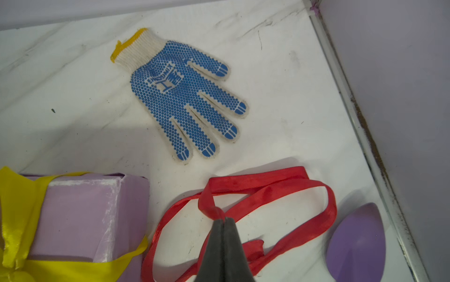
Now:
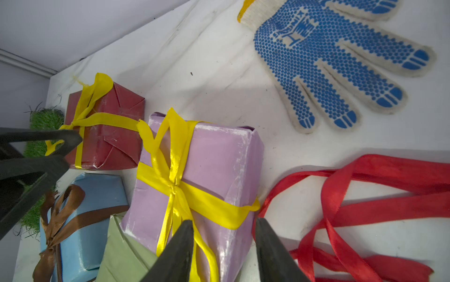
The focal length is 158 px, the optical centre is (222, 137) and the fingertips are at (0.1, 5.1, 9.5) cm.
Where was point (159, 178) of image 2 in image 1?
out of view
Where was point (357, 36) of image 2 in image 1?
[209, 89]
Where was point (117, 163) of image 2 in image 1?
out of view
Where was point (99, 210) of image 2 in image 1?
out of view
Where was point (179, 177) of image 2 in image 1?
[22, 256]
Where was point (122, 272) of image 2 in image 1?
out of view
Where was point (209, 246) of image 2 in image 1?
out of view
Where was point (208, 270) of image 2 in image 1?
out of view
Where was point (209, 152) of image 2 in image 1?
[70, 211]
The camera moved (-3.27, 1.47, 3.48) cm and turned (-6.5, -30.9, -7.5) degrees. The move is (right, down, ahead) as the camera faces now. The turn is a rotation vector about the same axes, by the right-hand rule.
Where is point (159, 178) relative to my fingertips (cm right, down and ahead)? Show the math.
Match in image 1: out of view, so can't triangulate
Depth by eye ≈ 15.7 cm
Right of the camera ≈ -6.2 cm
Down from the camera ≈ 3.8 cm
Offset = (right, down, depth) - fingertips = (-6.2, 3.8, 15.7) - (0.1, 5.1, 9.5) = (-6.3, -1.3, 6.2) cm
Between the fingers? no
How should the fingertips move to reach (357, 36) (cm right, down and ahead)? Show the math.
Match in image 1: (209, 89)
Lens distortion: small
With the camera's turn undone = (209, 89) rotated by (6.5, 30.9, 7.5) degrees = (311, 65)
Disparity in x = 311 - 357 = -46 px
Pixels from centre = 311 - 222 = 89 px
Depth = (focal length × move right - pixels from centre × move ahead) / disparity = (158 × (-3.27) - 89 × 3.48) / (-46) = (-516.66 - 309.72) / (-46) = -826.38 / (-46) = 18.0 cm
Right of the camera ≈ 15.5 cm
Down from the camera ≈ -10.7 cm
Offset = (right, down, depth) - fingertips = (15.5, -10.7, 18.0) - (0.1, 5.1, 9.5) = (15.4, -15.8, 8.5) cm
Between the fingers? no
